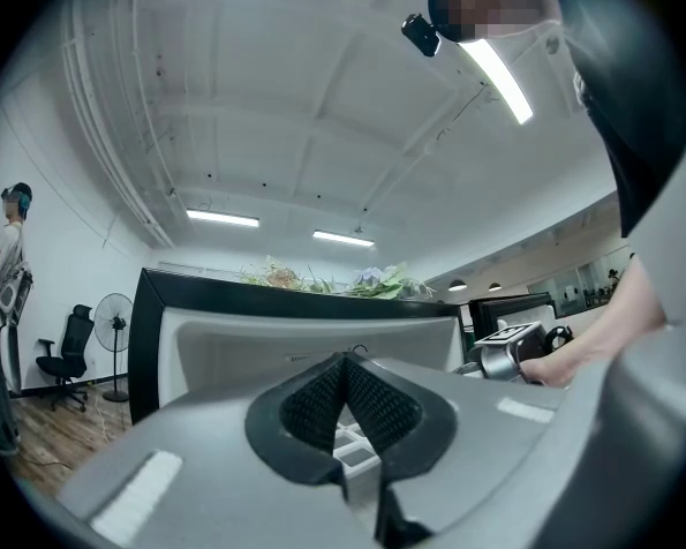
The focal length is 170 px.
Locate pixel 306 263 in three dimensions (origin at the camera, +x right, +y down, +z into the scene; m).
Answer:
(-0.975, -0.288, 4.534)

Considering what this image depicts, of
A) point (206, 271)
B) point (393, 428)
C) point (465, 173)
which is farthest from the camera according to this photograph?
point (206, 271)

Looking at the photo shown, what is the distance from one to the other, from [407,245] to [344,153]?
9.935ft

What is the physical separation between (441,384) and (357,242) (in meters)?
3.56

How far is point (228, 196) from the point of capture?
3.08m

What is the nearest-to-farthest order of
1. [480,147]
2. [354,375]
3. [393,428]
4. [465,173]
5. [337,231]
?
[393,428] → [354,375] → [480,147] → [465,173] → [337,231]

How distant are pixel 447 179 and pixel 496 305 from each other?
12.468 ft

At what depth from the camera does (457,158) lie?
7.900 ft

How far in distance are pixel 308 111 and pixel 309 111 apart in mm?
17

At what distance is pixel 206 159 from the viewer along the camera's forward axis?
2.31 m

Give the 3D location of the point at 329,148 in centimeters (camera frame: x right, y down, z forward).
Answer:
(-24.4, -208.4, 248.8)

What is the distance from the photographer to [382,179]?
3102 millimetres

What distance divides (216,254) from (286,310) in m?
4.55

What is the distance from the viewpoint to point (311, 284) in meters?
0.30

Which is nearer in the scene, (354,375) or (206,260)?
(354,375)

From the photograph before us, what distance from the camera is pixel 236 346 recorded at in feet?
0.86

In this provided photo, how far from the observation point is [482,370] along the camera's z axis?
138 millimetres

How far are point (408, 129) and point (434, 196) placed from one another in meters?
1.72

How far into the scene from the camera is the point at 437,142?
5.012ft

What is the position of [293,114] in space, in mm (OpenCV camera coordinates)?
(-731, -2276, 1909)

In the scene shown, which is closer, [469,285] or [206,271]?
[206,271]

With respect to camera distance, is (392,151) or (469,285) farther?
(469,285)

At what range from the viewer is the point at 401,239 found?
4874mm
